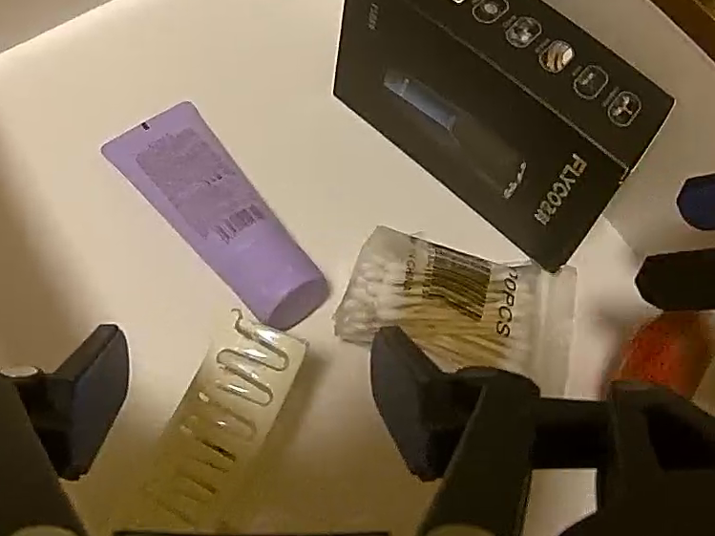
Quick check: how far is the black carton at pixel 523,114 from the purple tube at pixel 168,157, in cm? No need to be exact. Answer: 14cm.
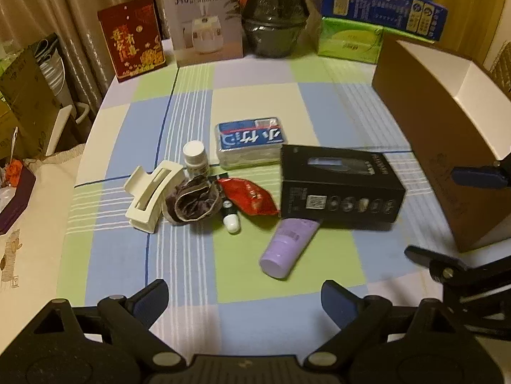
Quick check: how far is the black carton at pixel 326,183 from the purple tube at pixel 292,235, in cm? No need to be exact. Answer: 6cm.
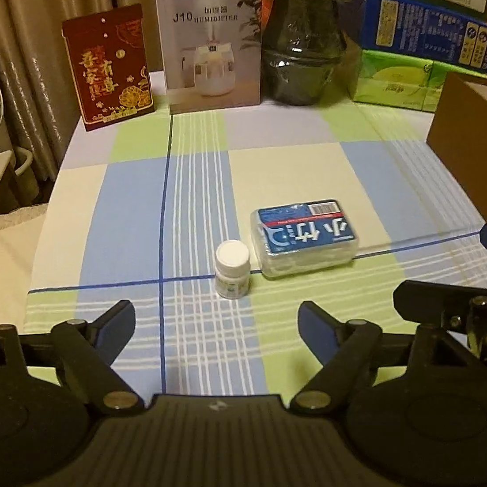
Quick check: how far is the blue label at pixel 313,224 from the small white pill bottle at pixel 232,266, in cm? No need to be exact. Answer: 8cm.
